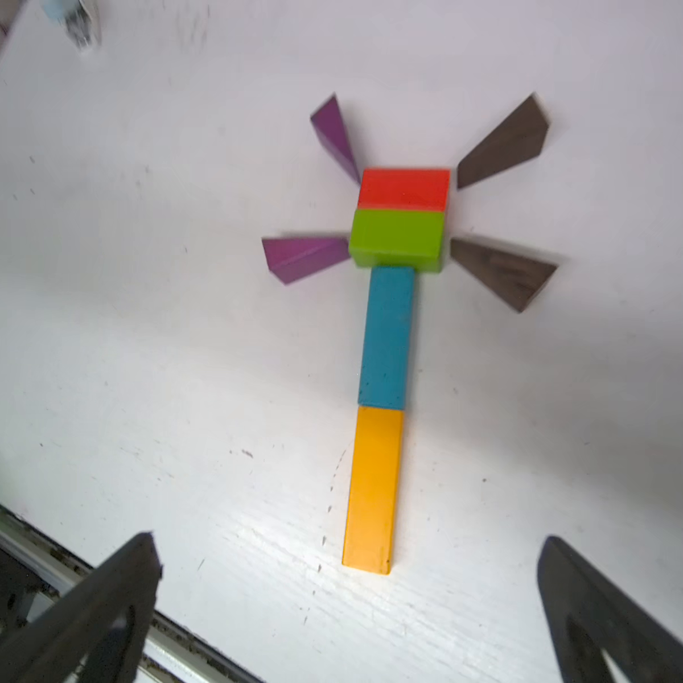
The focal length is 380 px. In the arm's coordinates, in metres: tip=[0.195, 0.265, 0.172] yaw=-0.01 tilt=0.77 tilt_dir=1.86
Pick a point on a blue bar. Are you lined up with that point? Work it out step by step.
Blue bar: pixel (382, 385)
Where the gripper would land if it went straight down: (408, 493)
Offset right in the image ≈ -0.013 m
Offset up in the image ≈ 0.062 m
Image right, in the arm's axes = (cos(yaw), sin(yaw)) = (cos(-0.01), sin(-0.01)) = (1.000, -0.010)
Image up, in the arm's axes = (-sin(yaw), cos(yaw)) = (0.010, 1.000)
Move = offset right · image right + offset up · image up = -0.013 · (1.000, -0.010) + 0.062 · (0.010, 1.000) = (-0.012, 0.062) m
New position = tip + move = (0.195, 0.265) + (-0.012, 0.062) = (0.183, 0.327) m
Length of the move = √((-0.012)² + 0.062²) = 0.063 m
Lined up (within 0.02 m)? 0.063 ≥ 0.02, so no
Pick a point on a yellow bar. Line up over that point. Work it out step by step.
Yellow bar: pixel (375, 470)
Where the gripper would land if it went straight down: (408, 493)
Offset right in the image ≈ -0.019 m
Offset up in the image ≈ 0.013 m
Image right, in the arm's axes = (cos(yaw), sin(yaw)) = (cos(-0.01), sin(-0.01)) = (1.000, -0.010)
Image up, in the arm's axes = (-sin(yaw), cos(yaw)) = (0.010, 1.000)
Move = offset right · image right + offset up · image up = -0.019 · (1.000, -0.010) + 0.013 · (0.010, 1.000) = (-0.019, 0.013) m
New position = tip + move = (0.195, 0.265) + (-0.019, 0.013) = (0.176, 0.278) m
Length of the move = √((-0.019)² + 0.013²) = 0.023 m
Lined up already (within 0.02 m)? 0.023 ≥ 0.02, so no
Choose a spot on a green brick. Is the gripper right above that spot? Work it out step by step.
Green brick: pixel (394, 238)
Where the gripper would land if it went straight down: (408, 493)
Offset right in the image ≈ 0.000 m
Offset up in the image ≈ 0.150 m
Image right, in the arm's axes = (cos(yaw), sin(yaw)) = (cos(-0.01), sin(-0.01)) = (1.000, -0.010)
Image up, in the arm's axes = (-sin(yaw), cos(yaw)) = (0.010, 1.000)
Move = offset right · image right + offset up · image up = 0.000 · (1.000, -0.010) + 0.150 · (0.010, 1.000) = (0.002, 0.150) m
New position = tip + move = (0.195, 0.265) + (0.002, 0.150) = (0.197, 0.415) m
Length of the move = √(0.002² + 0.150²) = 0.150 m
Lined up (within 0.02 m)? 0.150 ≥ 0.02, so no
